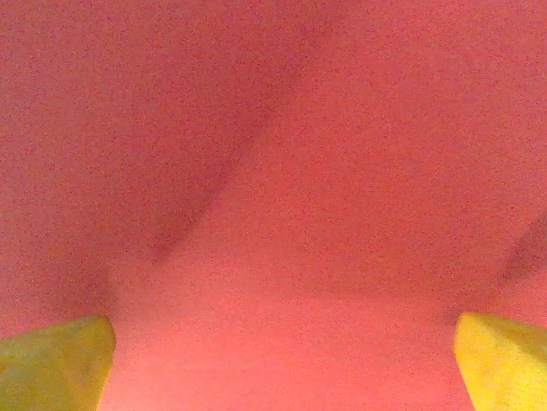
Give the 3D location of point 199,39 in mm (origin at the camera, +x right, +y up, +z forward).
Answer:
(-16, 36, 73)

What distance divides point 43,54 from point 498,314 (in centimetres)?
13.5

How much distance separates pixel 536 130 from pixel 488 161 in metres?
0.012

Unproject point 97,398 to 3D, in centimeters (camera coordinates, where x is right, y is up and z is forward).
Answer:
(-4.6, -5.0, 8.7)

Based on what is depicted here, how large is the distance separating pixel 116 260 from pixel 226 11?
0.228 ft

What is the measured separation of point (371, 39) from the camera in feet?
0.236

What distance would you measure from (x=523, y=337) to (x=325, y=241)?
0.048 meters

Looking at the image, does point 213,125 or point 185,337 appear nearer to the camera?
point 213,125

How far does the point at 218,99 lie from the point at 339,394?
9.7cm

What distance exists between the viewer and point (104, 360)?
3.56 inches

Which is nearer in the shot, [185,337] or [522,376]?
[522,376]

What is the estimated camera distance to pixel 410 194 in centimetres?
8.4

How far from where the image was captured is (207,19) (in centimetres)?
7.2

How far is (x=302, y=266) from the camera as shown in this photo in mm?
93

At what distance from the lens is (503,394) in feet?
0.242

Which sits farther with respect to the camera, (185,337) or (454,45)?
(185,337)

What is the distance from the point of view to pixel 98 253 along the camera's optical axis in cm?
9.4

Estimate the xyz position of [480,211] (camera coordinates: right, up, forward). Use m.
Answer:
(0.053, -0.002, 0.085)

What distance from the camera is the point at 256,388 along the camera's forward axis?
0.360ft

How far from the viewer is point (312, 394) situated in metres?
0.110
